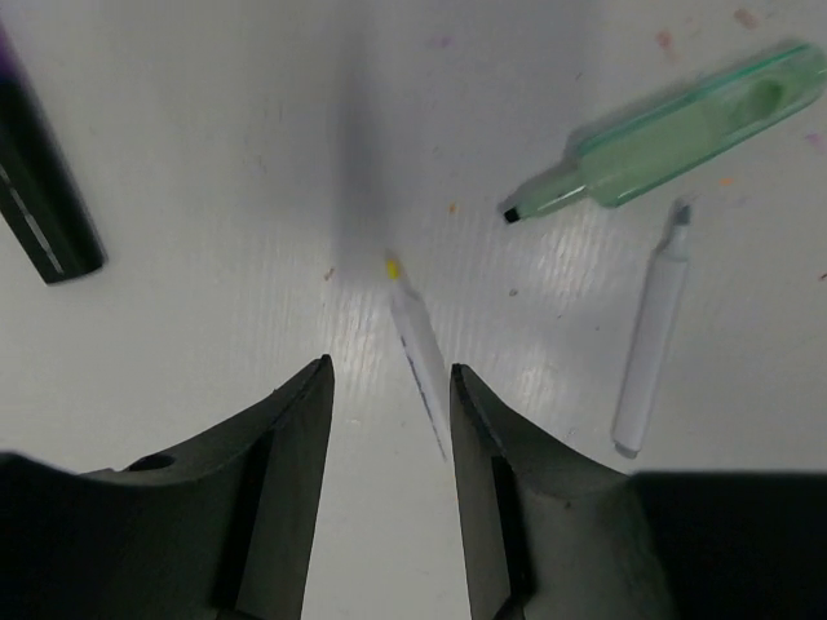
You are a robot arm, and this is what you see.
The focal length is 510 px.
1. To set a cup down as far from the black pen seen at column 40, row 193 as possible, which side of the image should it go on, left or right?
right
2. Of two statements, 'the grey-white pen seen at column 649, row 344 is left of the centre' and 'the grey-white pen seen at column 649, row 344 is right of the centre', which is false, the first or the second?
the first
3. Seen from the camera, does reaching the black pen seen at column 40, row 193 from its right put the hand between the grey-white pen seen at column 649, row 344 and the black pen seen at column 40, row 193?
yes
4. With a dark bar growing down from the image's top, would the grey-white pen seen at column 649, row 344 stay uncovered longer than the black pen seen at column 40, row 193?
yes
